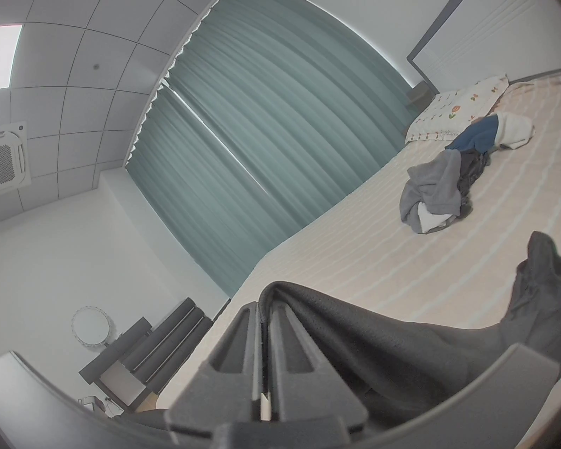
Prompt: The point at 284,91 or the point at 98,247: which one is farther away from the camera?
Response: point at 98,247

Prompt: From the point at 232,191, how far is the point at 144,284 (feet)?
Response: 6.1

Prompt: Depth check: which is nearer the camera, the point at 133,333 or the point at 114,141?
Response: point at 133,333

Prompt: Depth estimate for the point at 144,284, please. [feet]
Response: 6.9

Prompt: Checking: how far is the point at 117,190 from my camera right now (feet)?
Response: 6.9

